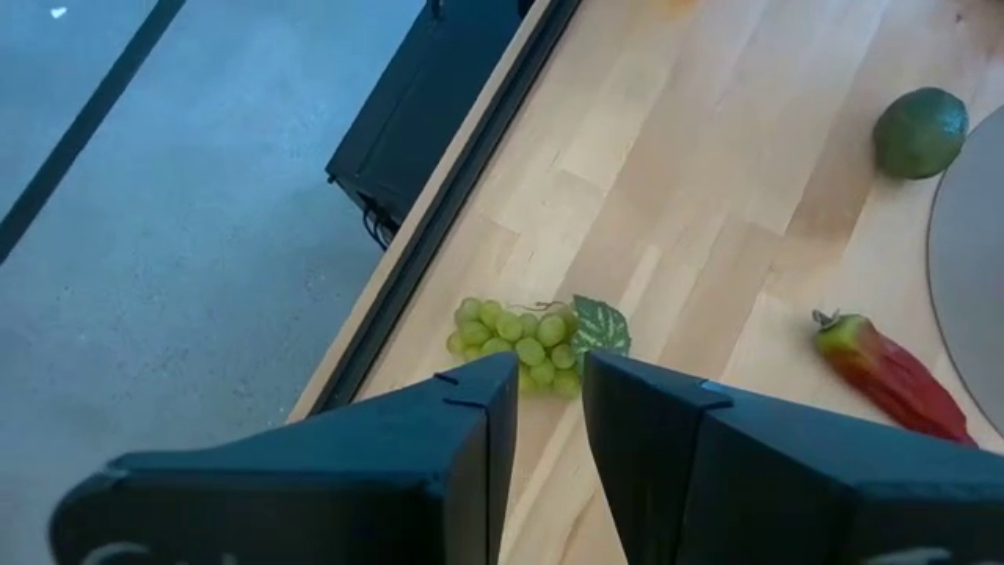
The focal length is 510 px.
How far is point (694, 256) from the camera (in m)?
0.412
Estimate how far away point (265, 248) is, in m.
1.293
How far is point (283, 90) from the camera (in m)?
1.403
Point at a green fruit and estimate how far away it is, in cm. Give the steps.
Location: (921, 126)
Endpoints: (920, 90), (920, 178)
Apparent size = 178 - 90 = 88 px
Physical size: about 6.8 cm
Depth = focal length * physical size / apparent size = 510 * 6.8 / 88 = 39.4 cm
